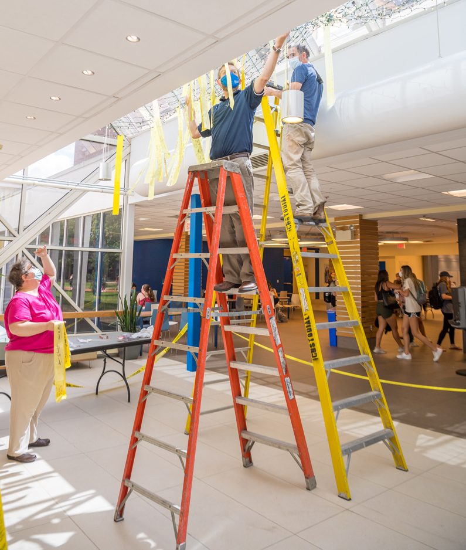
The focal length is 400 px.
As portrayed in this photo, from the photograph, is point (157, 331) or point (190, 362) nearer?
point (157, 331)

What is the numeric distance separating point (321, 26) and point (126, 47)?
268 centimetres

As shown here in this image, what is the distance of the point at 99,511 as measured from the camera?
2488 mm

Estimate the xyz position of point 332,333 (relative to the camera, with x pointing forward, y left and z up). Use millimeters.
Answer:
(9219, -2274, -1331)

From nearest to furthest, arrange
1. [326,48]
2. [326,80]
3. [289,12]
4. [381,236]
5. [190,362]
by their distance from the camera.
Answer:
1. [289,12]
2. [326,48]
3. [326,80]
4. [190,362]
5. [381,236]

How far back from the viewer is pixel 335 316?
9.19 metres

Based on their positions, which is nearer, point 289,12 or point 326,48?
point 289,12

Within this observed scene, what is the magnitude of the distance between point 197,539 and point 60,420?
2.55 metres

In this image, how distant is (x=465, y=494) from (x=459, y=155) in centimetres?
396

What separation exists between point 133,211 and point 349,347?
561 centimetres

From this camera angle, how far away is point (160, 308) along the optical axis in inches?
97.2

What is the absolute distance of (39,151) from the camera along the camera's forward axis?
4.86m

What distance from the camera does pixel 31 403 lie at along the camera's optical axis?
3.26 meters

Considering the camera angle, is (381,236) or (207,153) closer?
(207,153)

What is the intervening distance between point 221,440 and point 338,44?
14.9ft

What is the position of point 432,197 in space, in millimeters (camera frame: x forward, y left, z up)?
(7609, -3754, 1463)

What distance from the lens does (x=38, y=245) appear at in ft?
24.6

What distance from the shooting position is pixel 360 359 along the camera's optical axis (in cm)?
296

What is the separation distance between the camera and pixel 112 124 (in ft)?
26.9

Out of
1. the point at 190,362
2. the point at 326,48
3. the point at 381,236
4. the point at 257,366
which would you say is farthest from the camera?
the point at 381,236

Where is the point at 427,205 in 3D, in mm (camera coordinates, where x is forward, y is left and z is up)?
(8469, -4080, 1456)

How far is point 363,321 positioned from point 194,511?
769cm

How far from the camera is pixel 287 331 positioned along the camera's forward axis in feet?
38.0
